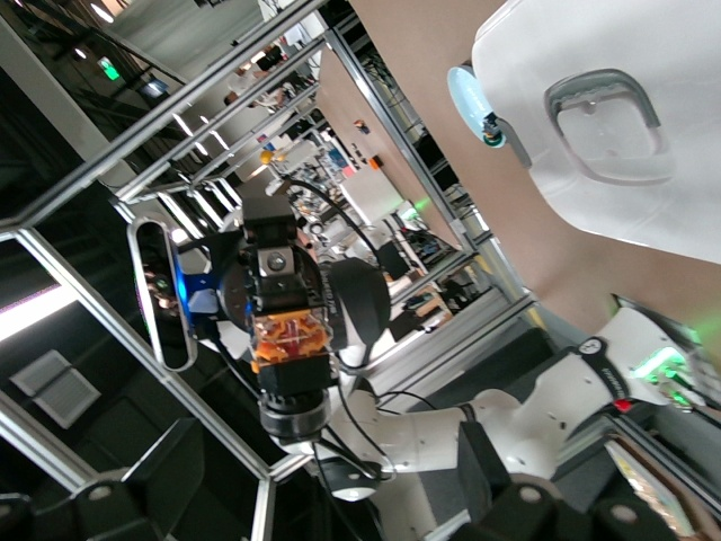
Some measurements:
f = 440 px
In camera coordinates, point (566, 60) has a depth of 32 centimetres.
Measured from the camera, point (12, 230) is 125 centimetres away.
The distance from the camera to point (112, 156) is 127 centimetres.
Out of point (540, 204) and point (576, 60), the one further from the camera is point (540, 204).
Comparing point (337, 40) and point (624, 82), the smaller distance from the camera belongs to point (624, 82).
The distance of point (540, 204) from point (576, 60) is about 69 centimetres.
